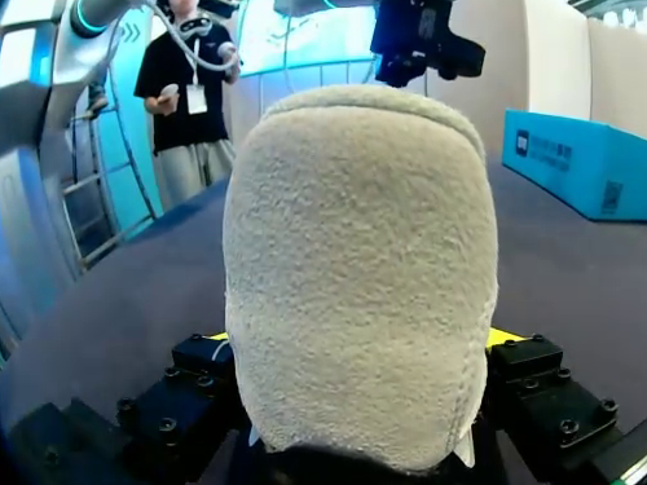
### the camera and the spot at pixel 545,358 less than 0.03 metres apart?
No.

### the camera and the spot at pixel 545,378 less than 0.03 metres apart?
No.

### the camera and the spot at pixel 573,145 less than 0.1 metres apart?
No.

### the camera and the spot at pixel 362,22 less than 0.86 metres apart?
No.

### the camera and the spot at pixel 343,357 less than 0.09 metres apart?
Yes.

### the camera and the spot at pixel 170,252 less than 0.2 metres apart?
No.

